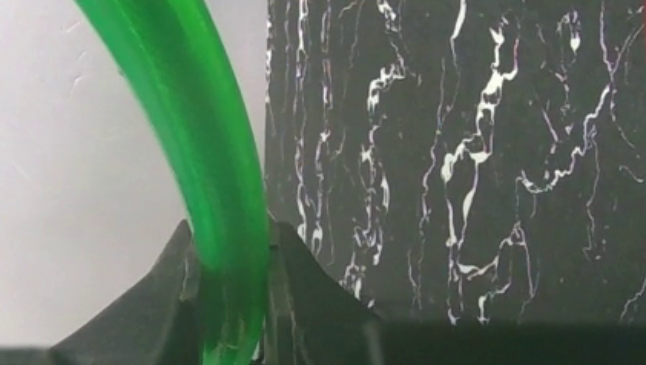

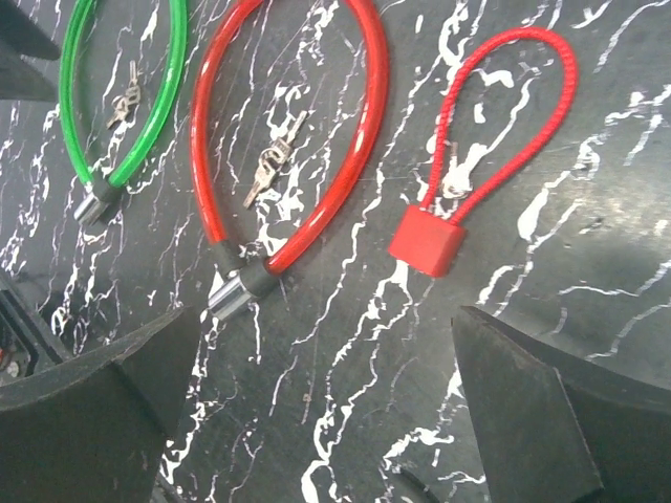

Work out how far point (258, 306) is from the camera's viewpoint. The distance from the camera to point (258, 306) is 13.4in.
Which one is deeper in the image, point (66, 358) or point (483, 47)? Looking at point (483, 47) and point (66, 358), the one further back is point (66, 358).
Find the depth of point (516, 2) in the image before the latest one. The distance between the lens and point (516, 2) in the image before the latest one is 14.3in.
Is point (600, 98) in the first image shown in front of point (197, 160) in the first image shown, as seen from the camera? No
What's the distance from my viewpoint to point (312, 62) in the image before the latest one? Point (312, 62) in the image before the latest one is at a depth of 24.4in.
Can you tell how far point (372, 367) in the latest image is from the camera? The depth of point (372, 367) in the latest image is 11.4in.
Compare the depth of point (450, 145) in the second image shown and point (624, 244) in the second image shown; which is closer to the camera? From the camera's viewpoint, the closer of point (450, 145) in the second image shown and point (624, 244) in the second image shown is point (624, 244) in the second image shown.
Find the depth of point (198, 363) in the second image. By my estimate, point (198, 363) in the second image is 14.8in from the camera.
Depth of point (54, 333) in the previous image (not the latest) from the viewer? Point (54, 333) in the previous image (not the latest) sits 32.6in from the camera.
